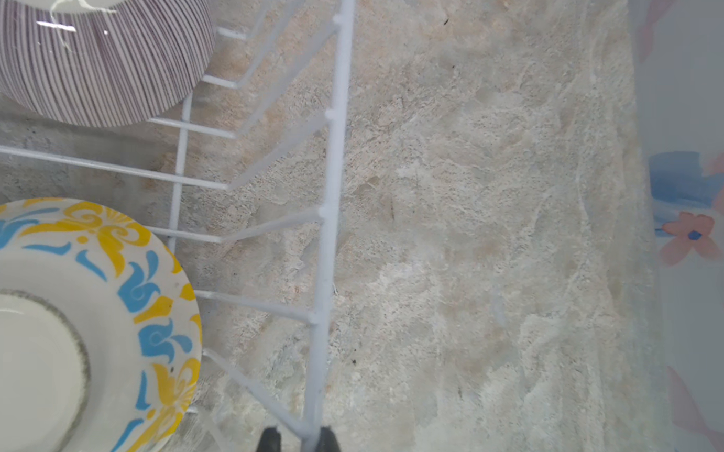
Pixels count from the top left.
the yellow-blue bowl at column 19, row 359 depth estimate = 72 millimeters
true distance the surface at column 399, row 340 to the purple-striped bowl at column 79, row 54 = 208 millimeters
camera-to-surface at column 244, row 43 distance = 206 millimeters
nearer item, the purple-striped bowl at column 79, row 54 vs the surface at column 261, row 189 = the purple-striped bowl at column 79, row 54
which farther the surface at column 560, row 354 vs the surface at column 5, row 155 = the surface at column 560, row 354
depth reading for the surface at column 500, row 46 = 292 millimeters
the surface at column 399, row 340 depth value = 227 millimeters
